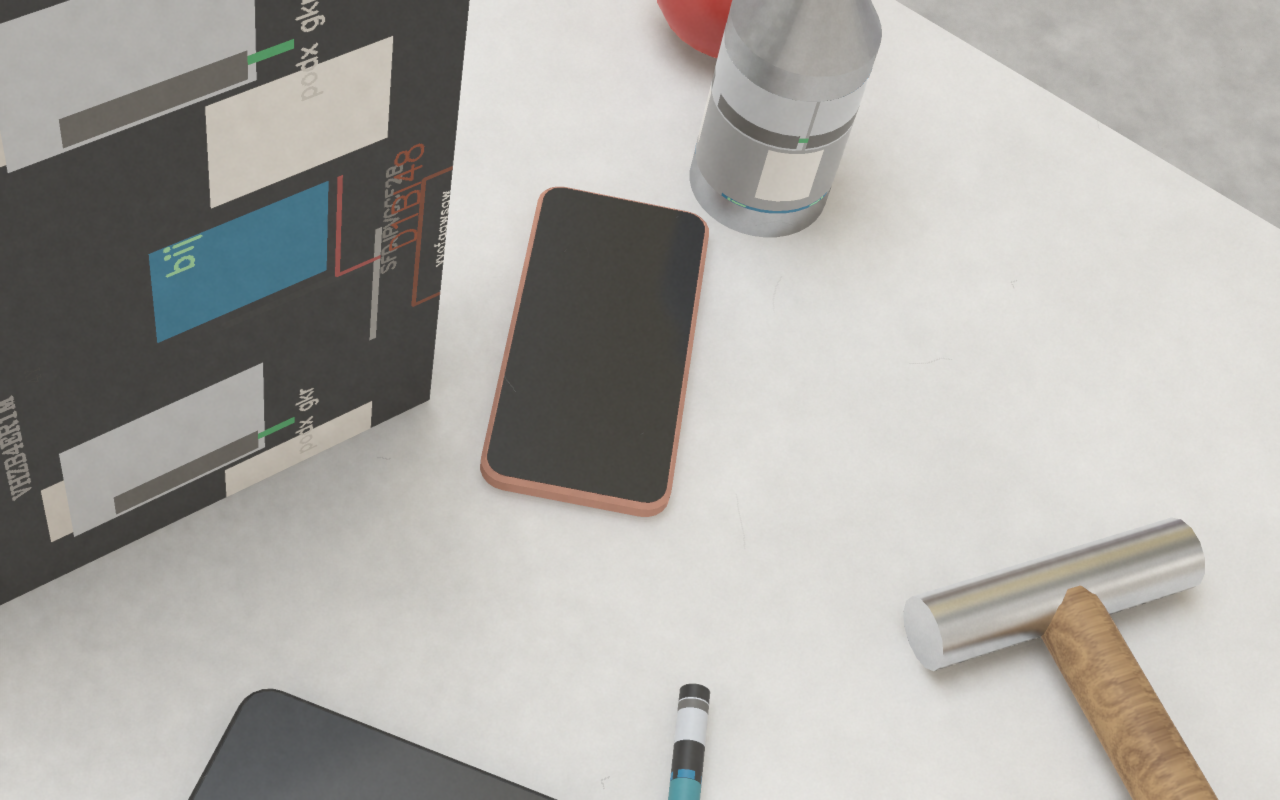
- depth to the hammer at pixel x=1081, y=640: 65.8 cm
- the phone at pixel x=598, y=354 depth value: 71.7 cm
- point x=744, y=133 observed depth: 73.2 cm
- point x=443, y=299 z distance from camera: 73.2 cm
- point x=454, y=180 camera distance: 76.7 cm
- foreground pick, point x=218, y=420 vs point x=284, y=26: point x=284, y=26
- distant one of point x=1089, y=548, point x=472, y=17: point x=472, y=17
